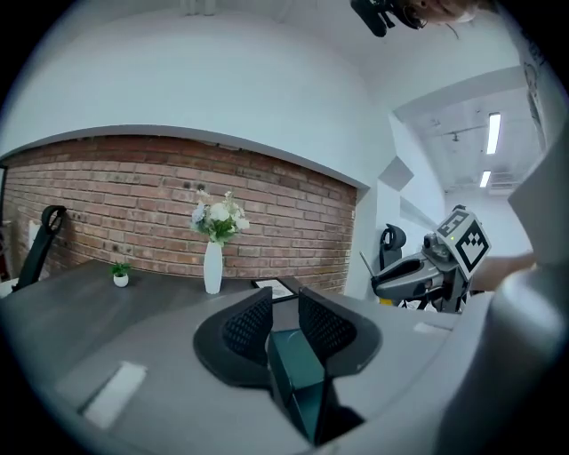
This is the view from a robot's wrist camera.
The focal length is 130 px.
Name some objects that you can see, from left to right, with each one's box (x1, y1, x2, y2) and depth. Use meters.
1. white flower bouquet: [191, 190, 250, 246], 0.416 m
2. white vase: [204, 242, 222, 294], 0.475 m
3. black office chair: [380, 224, 406, 270], 0.684 m

